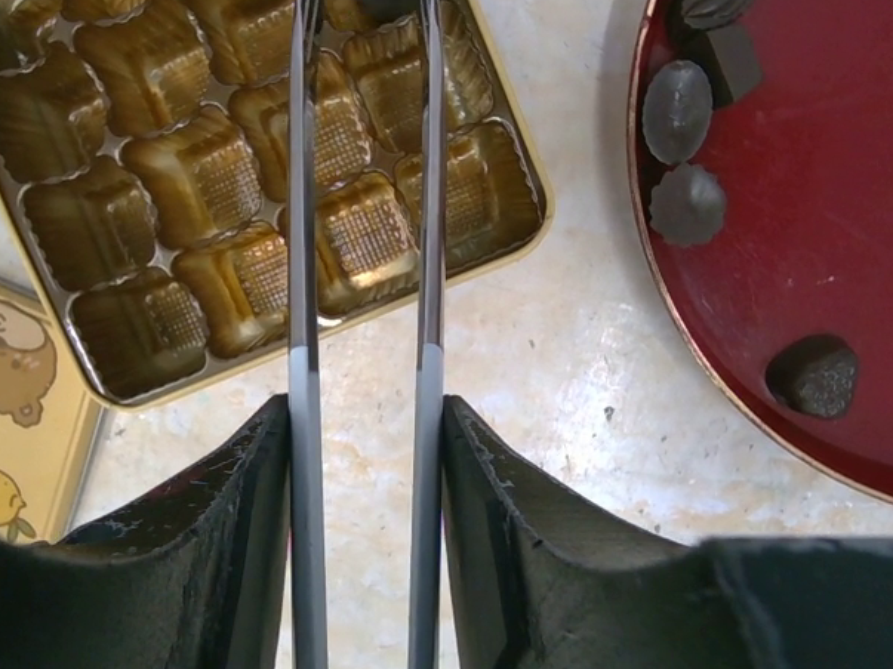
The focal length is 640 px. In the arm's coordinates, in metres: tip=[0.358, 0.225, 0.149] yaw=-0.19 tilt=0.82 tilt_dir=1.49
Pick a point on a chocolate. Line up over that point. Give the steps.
Chocolate: at (680, 92)
Where the gripper would land: (410, 352)
Error right in the image ≈ 0.102 m
Error up in the image ≈ 0.100 m
Image right, in the arm's axes = (cos(yaw), sin(yaw)) = (cos(-0.19), sin(-0.19)) = (0.982, -0.189)
Image up, in the arm's axes = (-sin(yaw), cos(yaw)) = (0.189, 0.982)
Move = error right · image right + error up · image up = 0.102 · (0.982, -0.189) + 0.100 · (0.189, 0.982) = (0.119, 0.079) m
Target = tip + move = (0.358, 0.225) + (0.119, 0.079) = (0.477, 0.304) m
Length of the move = √(0.119² + 0.079²) = 0.143 m
Lined up before moving (within 0.02 m)? 0.143 ≥ 0.02, so no
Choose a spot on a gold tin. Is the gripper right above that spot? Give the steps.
Gold tin: at (113, 59)
Where the gripper would land: (410, 352)
Error right in the image ≈ -0.108 m
Error up in the image ≈ 0.114 m
Image right, in the arm's axes = (cos(yaw), sin(yaw)) = (cos(-0.19), sin(-0.19)) = (0.982, -0.189)
Image up, in the arm's axes = (-sin(yaw), cos(yaw)) = (0.189, 0.982)
Move = error right · image right + error up · image up = -0.108 · (0.982, -0.189) + 0.114 · (0.189, 0.982) = (-0.085, 0.132) m
Target = tip + move = (0.358, 0.225) + (-0.085, 0.132) = (0.273, 0.357) m
Length of the move = √((-0.085)² + 0.132²) = 0.157 m
Lined up (within 0.02 m)? 0.157 ≥ 0.02, so no
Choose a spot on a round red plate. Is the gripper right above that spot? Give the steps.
Round red plate: at (859, 156)
Where the gripper would land: (410, 352)
Error right in the image ≈ 0.177 m
Error up in the image ≈ 0.081 m
Image right, in the arm's axes = (cos(yaw), sin(yaw)) = (cos(-0.19), sin(-0.19)) = (0.982, -0.189)
Image up, in the arm's axes = (-sin(yaw), cos(yaw)) = (0.189, 0.982)
Move = error right · image right + error up · image up = 0.177 · (0.982, -0.189) + 0.081 · (0.189, 0.982) = (0.189, 0.046) m
Target = tip + move = (0.358, 0.225) + (0.189, 0.046) = (0.547, 0.271) m
Length of the move = √(0.189² + 0.046²) = 0.195 m
Lined up (within 0.02 m)? 0.195 ≥ 0.02, so no
